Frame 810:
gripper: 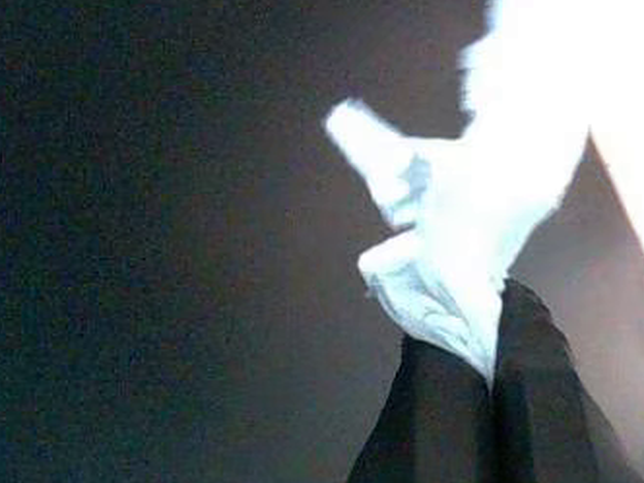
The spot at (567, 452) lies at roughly 6.8 cm from the camera.
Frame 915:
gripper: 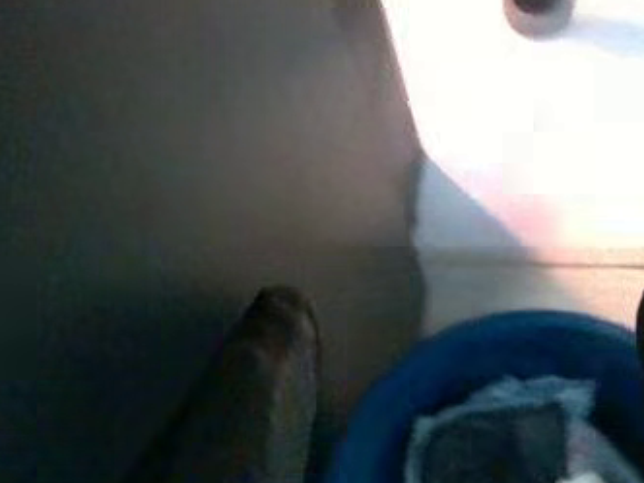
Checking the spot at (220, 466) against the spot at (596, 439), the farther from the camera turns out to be the spot at (596, 439).
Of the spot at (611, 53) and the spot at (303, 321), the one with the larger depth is the spot at (611, 53).
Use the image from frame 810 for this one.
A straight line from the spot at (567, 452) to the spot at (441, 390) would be 1.3 cm long.
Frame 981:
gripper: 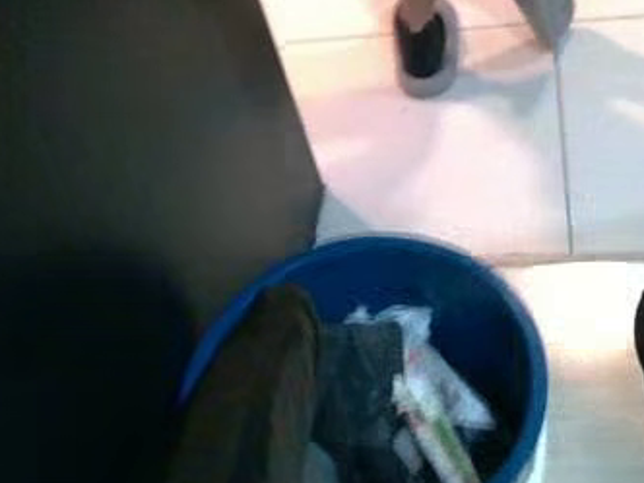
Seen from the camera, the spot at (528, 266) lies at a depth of 100.5 cm.
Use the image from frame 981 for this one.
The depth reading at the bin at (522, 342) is 66.8 cm.
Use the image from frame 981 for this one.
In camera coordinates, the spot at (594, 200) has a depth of 104.6 cm.
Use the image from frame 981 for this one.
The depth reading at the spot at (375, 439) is 71.7 cm.
